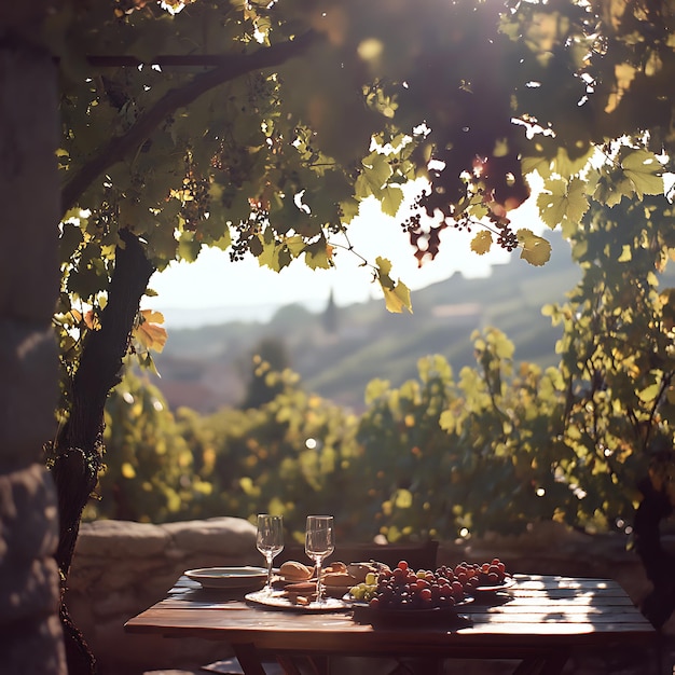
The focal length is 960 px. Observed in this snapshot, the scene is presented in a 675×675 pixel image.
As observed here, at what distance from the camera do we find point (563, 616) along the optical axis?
2381 mm

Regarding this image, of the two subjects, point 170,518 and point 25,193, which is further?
point 170,518

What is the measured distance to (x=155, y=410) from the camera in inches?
266

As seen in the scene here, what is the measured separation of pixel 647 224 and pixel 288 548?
83.5 inches

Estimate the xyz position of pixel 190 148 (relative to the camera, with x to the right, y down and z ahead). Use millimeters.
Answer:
(-358, -460, 2338)

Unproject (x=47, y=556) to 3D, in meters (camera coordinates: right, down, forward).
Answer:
(-0.43, 0.32, 1.42)

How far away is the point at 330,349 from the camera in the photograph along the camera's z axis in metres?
76.1

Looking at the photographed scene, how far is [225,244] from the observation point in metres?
2.79

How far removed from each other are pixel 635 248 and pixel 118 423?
12.1 feet

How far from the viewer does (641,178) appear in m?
2.28

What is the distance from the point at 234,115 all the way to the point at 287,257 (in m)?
0.51

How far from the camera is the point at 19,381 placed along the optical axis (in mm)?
1348

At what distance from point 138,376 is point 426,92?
525cm

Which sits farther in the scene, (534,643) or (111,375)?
(111,375)

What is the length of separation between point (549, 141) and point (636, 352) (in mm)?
2493

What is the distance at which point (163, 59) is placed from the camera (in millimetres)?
1779

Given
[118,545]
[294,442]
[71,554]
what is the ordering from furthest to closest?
1. [294,442]
2. [118,545]
3. [71,554]

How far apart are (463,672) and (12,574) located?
9.71 feet

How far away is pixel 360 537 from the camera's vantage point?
588 centimetres

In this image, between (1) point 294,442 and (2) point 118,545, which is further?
(1) point 294,442

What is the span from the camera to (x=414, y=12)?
1697 mm

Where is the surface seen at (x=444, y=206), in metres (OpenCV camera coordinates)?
(0.23, -0.28, 2.08)

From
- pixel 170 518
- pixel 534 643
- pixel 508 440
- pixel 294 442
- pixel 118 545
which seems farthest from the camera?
pixel 294 442
